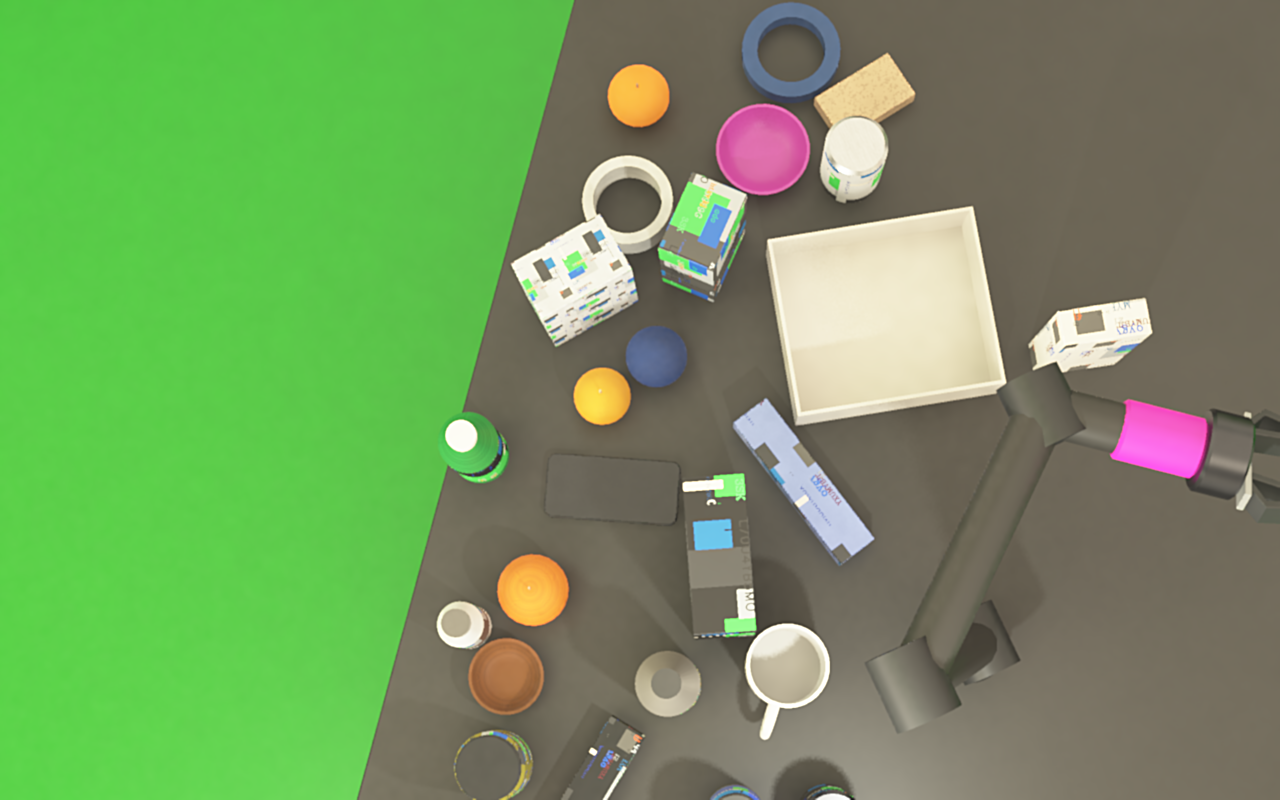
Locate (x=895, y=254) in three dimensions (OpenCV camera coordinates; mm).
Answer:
(282, -161, 2095)

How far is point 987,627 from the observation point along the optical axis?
189.5cm

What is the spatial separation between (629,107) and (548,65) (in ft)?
3.069

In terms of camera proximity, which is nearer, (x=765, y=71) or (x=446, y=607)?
(x=446, y=607)

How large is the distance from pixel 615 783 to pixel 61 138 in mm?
1574

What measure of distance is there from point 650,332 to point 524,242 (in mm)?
192

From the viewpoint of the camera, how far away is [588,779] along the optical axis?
1.988 meters

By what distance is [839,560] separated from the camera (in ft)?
6.600

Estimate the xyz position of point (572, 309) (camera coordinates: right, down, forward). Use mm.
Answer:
(-70, -94, 1972)

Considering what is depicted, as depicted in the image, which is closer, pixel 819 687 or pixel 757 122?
pixel 819 687

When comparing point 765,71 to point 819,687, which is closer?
point 819,687

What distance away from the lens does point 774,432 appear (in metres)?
2.035

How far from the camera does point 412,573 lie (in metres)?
2.870

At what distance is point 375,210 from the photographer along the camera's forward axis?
2.958 m

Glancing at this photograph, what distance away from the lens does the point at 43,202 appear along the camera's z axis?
2.983 meters

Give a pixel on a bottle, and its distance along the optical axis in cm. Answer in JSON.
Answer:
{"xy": [667, 683], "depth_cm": 186.8}

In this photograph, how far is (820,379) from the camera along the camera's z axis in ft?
6.817

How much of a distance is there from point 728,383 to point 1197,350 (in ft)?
1.681
